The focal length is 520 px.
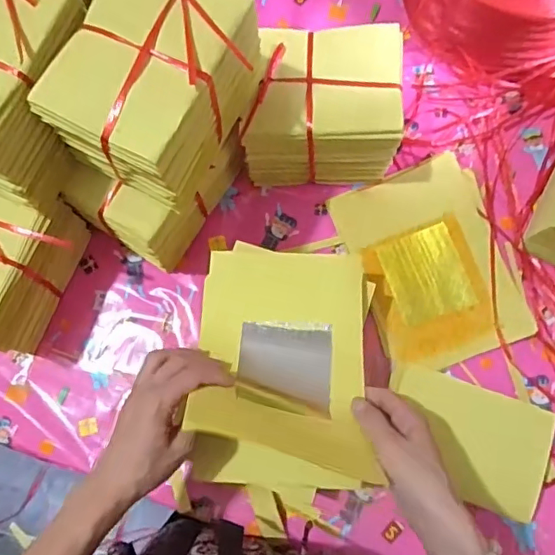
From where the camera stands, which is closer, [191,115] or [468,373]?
[191,115]

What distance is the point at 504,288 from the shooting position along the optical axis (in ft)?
1.99

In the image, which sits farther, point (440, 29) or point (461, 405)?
point (440, 29)

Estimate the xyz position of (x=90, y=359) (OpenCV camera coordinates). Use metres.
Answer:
(-0.219, 0.097, 0.610)

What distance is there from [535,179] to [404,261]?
19.4 cm

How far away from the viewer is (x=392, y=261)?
61.6 cm

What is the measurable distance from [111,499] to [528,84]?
64.9 cm

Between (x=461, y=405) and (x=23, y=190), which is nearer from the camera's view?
(x=23, y=190)

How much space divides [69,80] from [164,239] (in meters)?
0.18

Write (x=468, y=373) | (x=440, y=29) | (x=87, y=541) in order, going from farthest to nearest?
(x=440, y=29), (x=468, y=373), (x=87, y=541)

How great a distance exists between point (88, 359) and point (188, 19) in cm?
39.3

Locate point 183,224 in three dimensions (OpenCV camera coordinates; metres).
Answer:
(-0.102, -0.058, 0.567)

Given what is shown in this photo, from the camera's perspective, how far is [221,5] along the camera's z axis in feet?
1.32

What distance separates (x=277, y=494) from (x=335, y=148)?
1.238ft

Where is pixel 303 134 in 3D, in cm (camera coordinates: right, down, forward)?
(2.5, -14.2, 51.8)

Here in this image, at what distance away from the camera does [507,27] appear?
0.60 metres

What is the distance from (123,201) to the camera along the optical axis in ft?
1.69

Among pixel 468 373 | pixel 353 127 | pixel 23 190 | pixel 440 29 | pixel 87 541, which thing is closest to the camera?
pixel 87 541

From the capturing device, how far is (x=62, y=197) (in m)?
0.52

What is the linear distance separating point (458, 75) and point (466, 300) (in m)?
0.29

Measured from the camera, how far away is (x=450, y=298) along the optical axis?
606 millimetres

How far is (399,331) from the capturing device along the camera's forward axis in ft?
1.97

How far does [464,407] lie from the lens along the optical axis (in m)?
0.54
